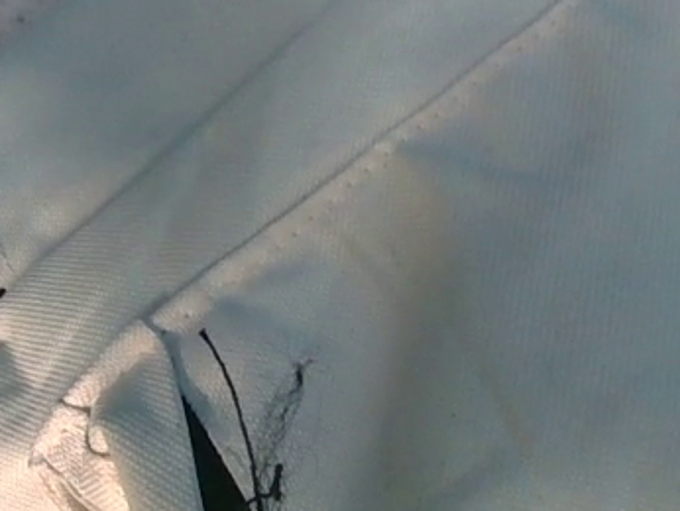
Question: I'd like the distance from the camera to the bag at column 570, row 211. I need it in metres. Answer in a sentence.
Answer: In camera coordinates, the bag at column 570, row 211 has a depth of 0.175 m.

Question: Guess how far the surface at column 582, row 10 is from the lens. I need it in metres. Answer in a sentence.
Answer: Along the camera's viewing axis, the surface at column 582, row 10 is 0.182 m out.

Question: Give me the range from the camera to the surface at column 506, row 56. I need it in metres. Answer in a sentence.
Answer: Seen from the camera, the surface at column 506, row 56 lies at a depth of 0.176 m.

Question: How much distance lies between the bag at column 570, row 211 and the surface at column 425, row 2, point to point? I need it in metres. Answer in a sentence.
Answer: distance from the bag at column 570, row 211 to the surface at column 425, row 2 is roughly 0.058 m

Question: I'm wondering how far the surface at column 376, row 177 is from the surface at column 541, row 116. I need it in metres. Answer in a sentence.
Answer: A straight line from the surface at column 541, row 116 to the surface at column 376, row 177 would be 0.041 m long.

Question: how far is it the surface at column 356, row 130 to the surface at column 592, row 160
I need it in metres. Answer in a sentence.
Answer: The distance separating the surface at column 356, row 130 and the surface at column 592, row 160 is roughly 0.054 m.

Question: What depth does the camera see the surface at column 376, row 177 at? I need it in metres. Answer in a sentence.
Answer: The camera sees the surface at column 376, row 177 at a depth of 0.166 m.

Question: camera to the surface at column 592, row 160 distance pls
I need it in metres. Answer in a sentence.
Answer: From the lens, the surface at column 592, row 160 is about 0.179 m away.

